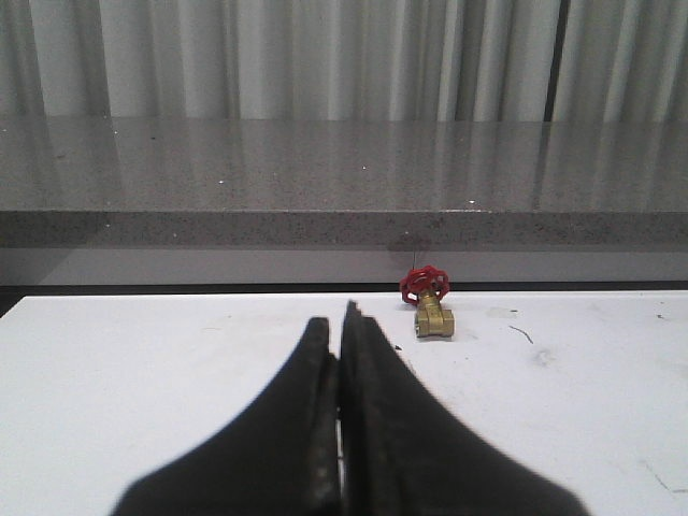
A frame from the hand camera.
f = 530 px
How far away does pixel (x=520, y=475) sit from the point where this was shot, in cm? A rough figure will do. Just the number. 6
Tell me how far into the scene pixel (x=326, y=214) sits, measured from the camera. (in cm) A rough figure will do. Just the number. 55
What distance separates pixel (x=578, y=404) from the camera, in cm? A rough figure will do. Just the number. 41
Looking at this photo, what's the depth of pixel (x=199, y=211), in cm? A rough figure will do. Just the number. 54
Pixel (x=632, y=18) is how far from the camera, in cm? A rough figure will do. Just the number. 111
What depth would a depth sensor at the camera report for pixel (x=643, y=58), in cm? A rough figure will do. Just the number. 116
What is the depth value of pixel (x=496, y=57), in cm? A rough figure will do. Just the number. 112
